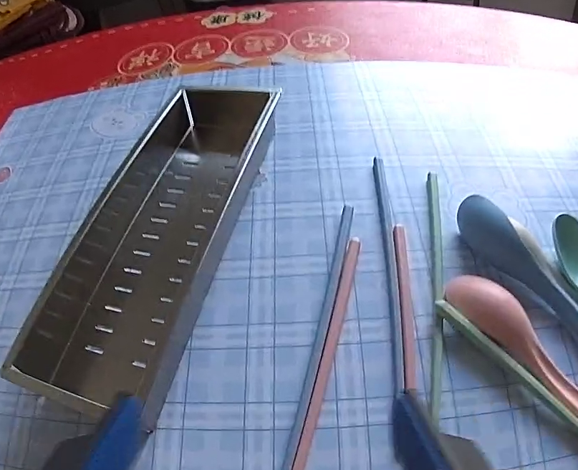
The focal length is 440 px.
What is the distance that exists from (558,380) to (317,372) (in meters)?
0.148

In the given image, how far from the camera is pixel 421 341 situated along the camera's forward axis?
24.9 cm

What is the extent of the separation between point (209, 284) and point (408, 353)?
0.131m

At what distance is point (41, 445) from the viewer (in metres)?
0.214

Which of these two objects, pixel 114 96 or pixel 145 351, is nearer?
pixel 145 351

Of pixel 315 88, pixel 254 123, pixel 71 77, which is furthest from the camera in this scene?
pixel 71 77

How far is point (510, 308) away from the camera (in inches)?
9.37

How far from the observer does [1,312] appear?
279 mm

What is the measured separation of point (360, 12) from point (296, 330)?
49.1 centimetres

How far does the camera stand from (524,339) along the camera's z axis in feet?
0.751

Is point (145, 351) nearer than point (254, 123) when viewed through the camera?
Yes

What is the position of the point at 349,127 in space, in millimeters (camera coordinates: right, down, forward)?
(54, -97, 385)

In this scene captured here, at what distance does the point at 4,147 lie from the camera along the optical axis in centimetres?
42.2

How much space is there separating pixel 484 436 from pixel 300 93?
0.345 meters

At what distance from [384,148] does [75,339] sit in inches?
11.07

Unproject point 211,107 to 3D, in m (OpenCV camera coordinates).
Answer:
(-0.068, -0.115, 0.381)

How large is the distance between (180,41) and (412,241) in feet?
1.381

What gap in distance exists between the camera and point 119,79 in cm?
48.3

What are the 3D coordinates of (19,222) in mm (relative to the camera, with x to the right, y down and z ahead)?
(-237, -16, 339)

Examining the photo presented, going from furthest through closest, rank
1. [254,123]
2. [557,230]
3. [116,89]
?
[116,89] → [254,123] → [557,230]

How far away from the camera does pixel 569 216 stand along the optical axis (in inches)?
10.90

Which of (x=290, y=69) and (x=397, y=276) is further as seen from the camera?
(x=290, y=69)

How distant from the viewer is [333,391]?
0.766 ft
